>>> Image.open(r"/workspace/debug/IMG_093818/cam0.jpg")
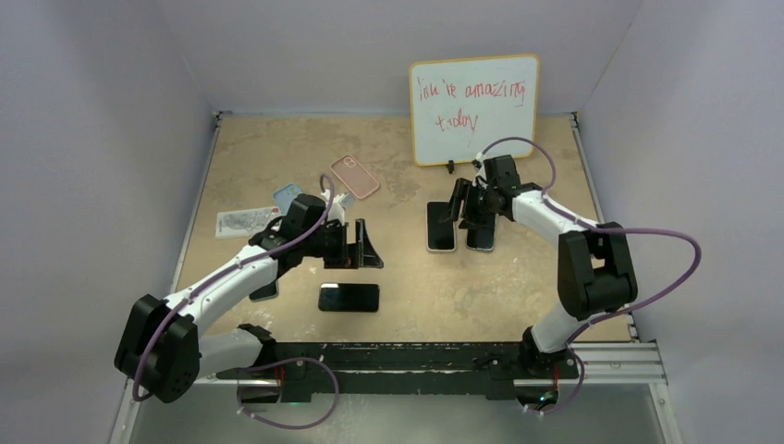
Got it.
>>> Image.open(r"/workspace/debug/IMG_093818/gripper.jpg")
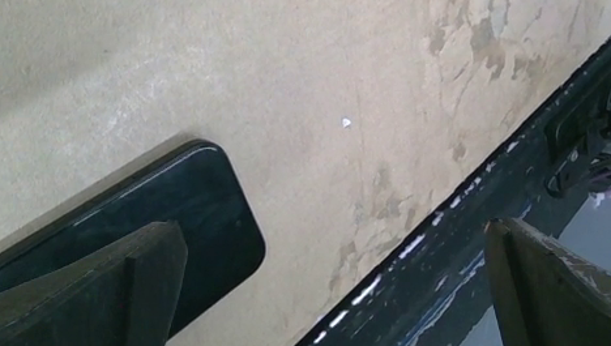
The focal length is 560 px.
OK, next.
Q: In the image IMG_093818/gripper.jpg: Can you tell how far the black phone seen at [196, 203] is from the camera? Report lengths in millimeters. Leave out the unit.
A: 239
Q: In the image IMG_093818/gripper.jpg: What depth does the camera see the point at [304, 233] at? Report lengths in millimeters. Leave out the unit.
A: 294
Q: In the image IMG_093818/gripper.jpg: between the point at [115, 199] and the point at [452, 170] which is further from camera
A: point at [452, 170]
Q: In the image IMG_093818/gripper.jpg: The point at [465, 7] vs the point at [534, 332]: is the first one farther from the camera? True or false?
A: true
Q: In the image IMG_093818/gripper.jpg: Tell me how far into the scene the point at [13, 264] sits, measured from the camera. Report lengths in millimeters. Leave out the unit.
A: 203
